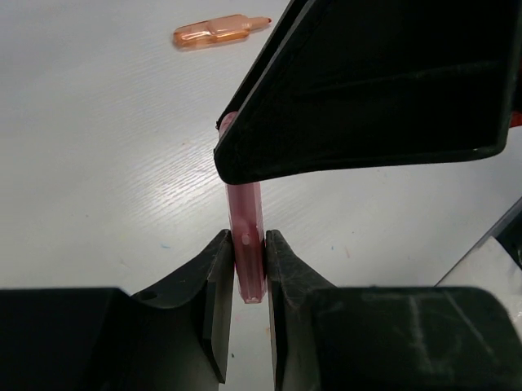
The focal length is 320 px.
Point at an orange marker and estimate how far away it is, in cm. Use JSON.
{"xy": [225, 28], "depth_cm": 34.3}
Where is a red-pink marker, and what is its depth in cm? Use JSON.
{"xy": [245, 207], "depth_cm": 12.3}
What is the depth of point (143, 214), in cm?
27.4
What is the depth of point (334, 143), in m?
0.09
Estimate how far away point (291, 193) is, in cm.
31.4
